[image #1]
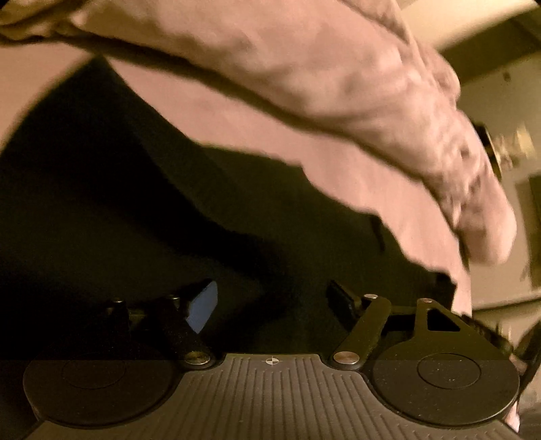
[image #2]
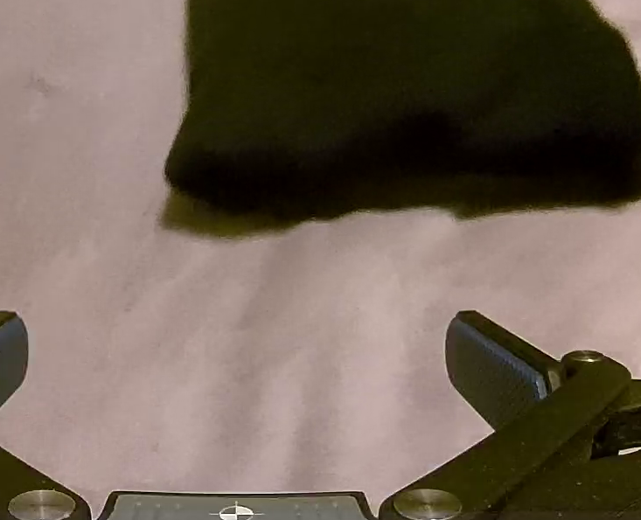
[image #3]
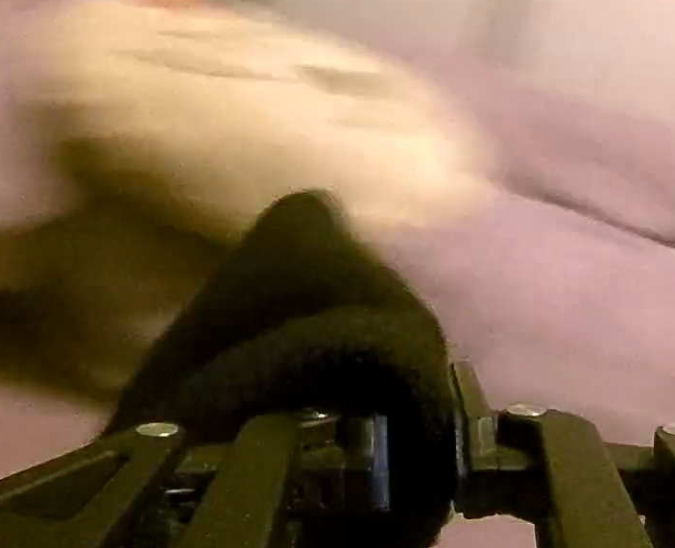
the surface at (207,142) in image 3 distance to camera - 15.1 inches
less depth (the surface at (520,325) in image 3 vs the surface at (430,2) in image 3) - the surface at (520,325) in image 3
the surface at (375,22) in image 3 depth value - 78.3 inches
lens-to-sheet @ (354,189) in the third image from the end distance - 12.9 inches
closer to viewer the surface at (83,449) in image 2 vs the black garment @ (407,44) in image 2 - the surface at (83,449) in image 2
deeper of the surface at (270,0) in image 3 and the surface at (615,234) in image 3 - the surface at (270,0) in image 3
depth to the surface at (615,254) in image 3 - 21.0 inches
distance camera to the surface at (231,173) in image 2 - 12.3 inches
